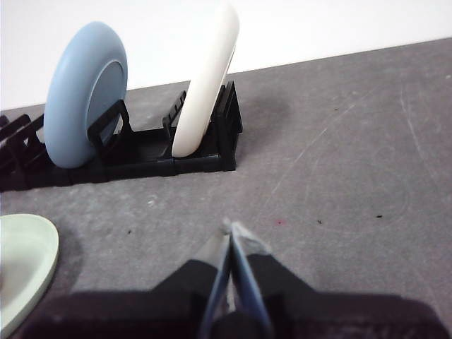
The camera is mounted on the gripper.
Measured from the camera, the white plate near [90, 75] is 36 cm away.
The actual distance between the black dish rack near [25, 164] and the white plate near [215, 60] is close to 33 cm.
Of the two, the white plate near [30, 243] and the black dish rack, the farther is the black dish rack.
